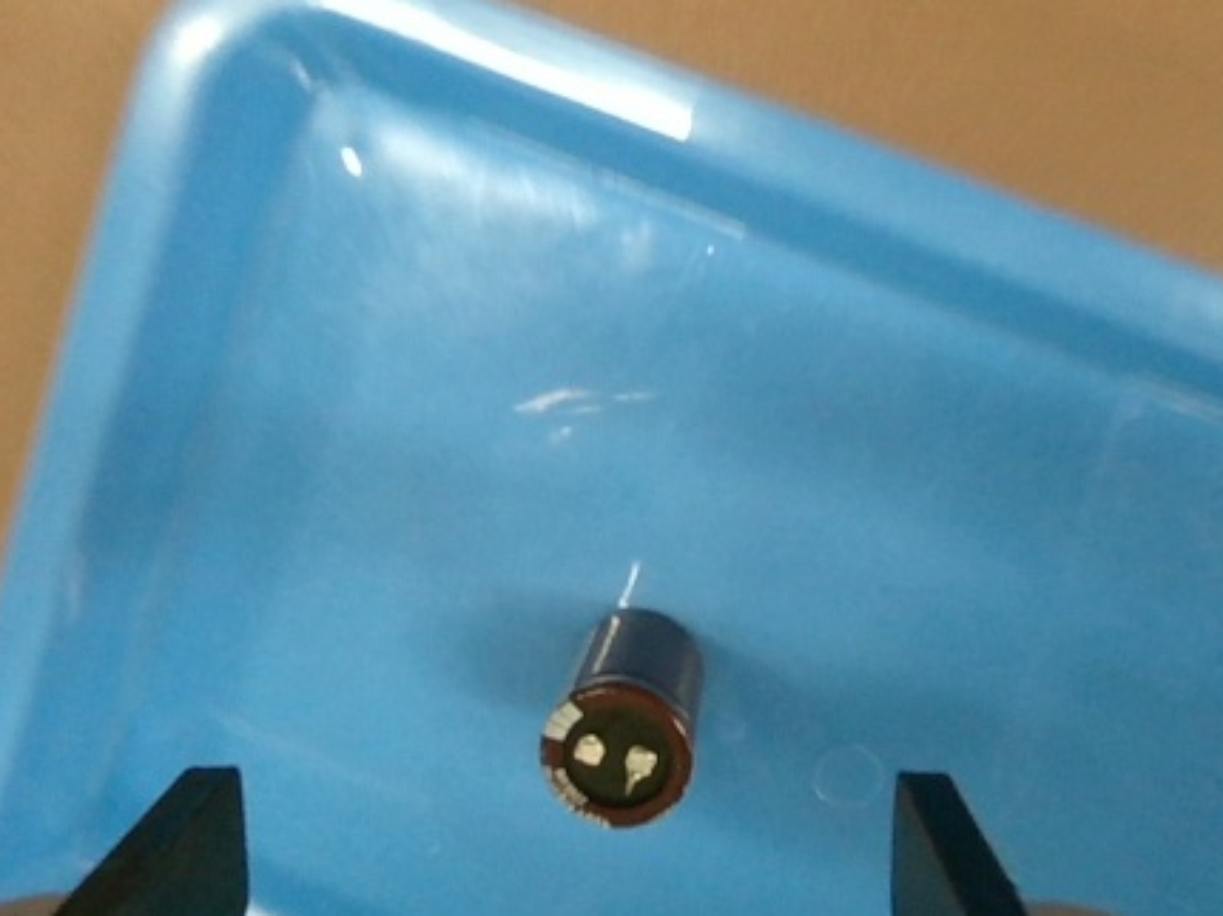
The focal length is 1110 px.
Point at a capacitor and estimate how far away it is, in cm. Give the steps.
Location: (618, 732)
Edge pixels: (569, 689), (691, 750)
Size in the image = √((691 − 569)² + (750 − 689)²) = 136 px
Physical size ≈ 2.6 cm
Depth = focal length × physical size ÷ size in the image = 1110 × 2.6 ÷ 136 = 21.2 cm
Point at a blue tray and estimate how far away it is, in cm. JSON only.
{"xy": [487, 320], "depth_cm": 25.2}
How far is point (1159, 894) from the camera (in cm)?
25.7
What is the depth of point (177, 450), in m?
0.259
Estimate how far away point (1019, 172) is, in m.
0.237
